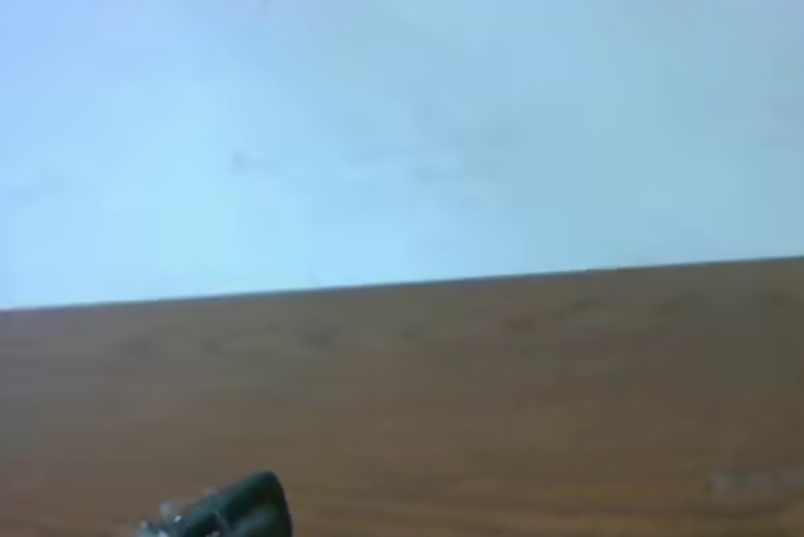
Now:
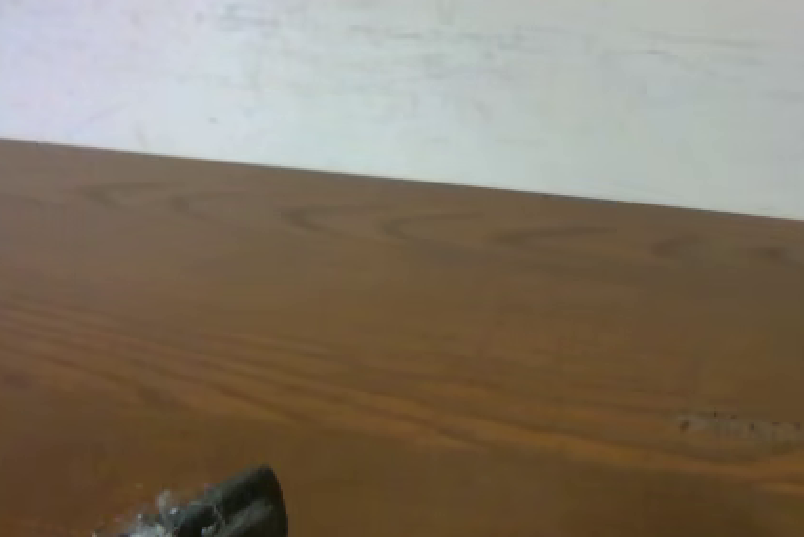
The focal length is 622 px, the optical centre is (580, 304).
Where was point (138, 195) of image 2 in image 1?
[171, 341]
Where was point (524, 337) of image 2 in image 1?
[543, 421]
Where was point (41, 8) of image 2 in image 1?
[71, 188]
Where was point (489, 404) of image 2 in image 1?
[517, 494]
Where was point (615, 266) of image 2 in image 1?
[623, 335]
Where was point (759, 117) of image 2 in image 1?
[736, 168]
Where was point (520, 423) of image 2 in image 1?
[549, 509]
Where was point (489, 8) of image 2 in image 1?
[467, 116]
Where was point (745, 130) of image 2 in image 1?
[726, 183]
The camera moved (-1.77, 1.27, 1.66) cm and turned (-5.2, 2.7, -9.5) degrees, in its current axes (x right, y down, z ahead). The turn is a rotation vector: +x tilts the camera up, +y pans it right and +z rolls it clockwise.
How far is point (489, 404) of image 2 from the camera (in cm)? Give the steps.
In image 1: (517, 494)
Lens distortion: small
With the camera's turn undone = (517, 494) rotated by (5.2, -2.7, 9.5) degrees = (464, 420)
Disparity in x = 464 − 489 = -25 px
Pixels from centre = 464 − 580 = -116 px
Depth = (focal length × move right − pixels from centre × move ahead) / disparity = (622 × (-1.77) − (-116) × 1.66) / (-25) = (-1100.94 − (-192.56)) / (-25) = -908.38 / (-25) = 36.3 cm
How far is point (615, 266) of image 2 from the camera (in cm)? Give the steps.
In image 1: (623, 335)
Lens distortion: small
With the camera's turn undone = (623, 335) rotated by (5.2, -2.7, 9.5) degrees = (593, 283)
Disparity in x = 593 − 615 = -22 px
Pixels from centre = 593 − 580 = 13 px
Depth = (focal length × move right − pixels from centre × move ahead) / disparity = (622 × (-1.77) − 13 × 1.66) / (-22) = (-1100.94 − 21.58) / (-22) = -1122.52 / (-22) = 51.0 cm
